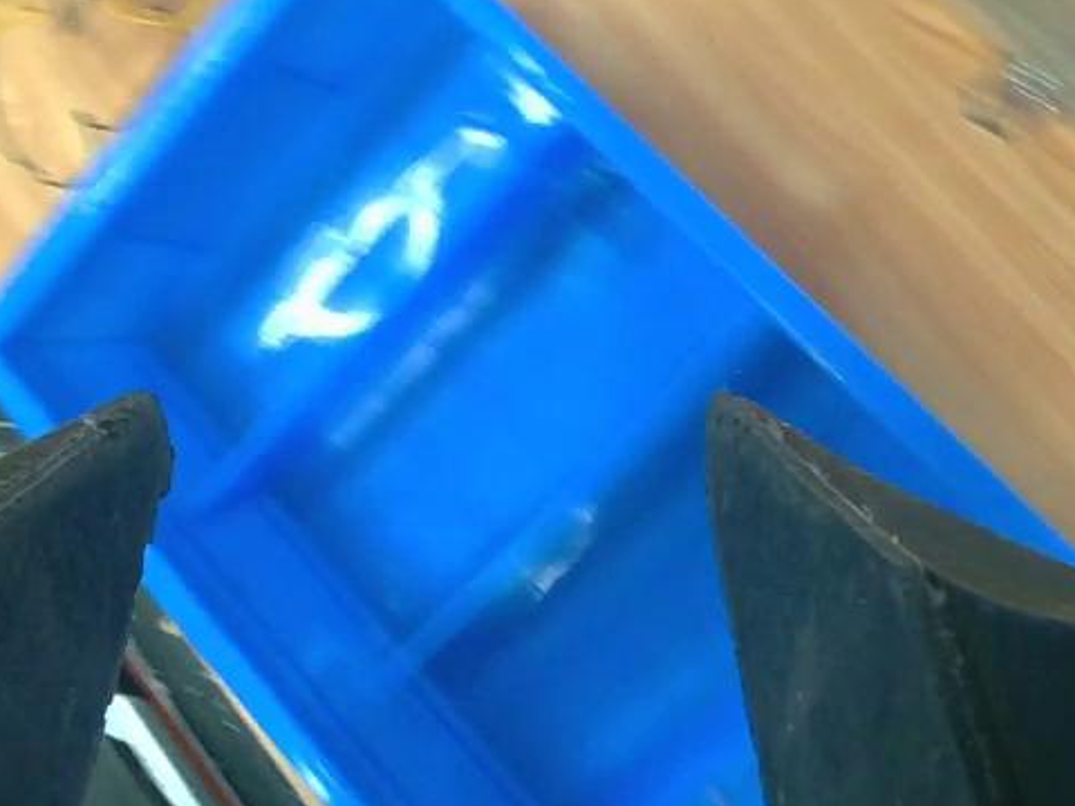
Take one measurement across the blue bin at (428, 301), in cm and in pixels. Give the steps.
Actual size ≈ 19.5 cm
Edges: (244, 701), (716, 210)
Size in pixels = √((716 - 244)² + (701 - 210)²) = 681 px
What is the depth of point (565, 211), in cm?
33.8
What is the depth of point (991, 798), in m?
0.07
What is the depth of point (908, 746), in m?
0.08
